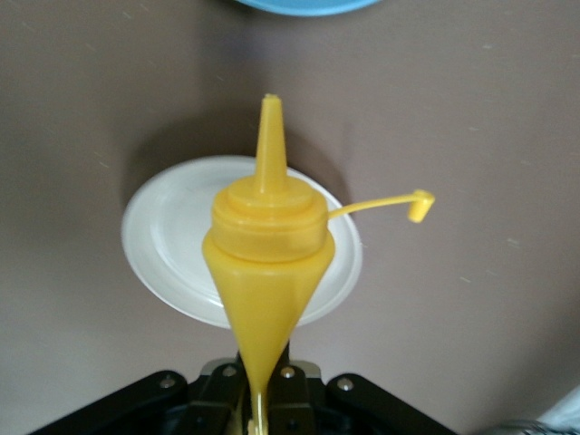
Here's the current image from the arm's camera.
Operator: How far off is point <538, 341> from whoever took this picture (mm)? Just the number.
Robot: 458
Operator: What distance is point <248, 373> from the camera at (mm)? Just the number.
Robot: 118
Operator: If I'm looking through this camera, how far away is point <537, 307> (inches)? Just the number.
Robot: 16.1
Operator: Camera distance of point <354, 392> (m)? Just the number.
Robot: 0.105
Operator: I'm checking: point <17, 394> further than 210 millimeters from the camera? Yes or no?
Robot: yes
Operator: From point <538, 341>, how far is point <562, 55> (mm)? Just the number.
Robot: 383
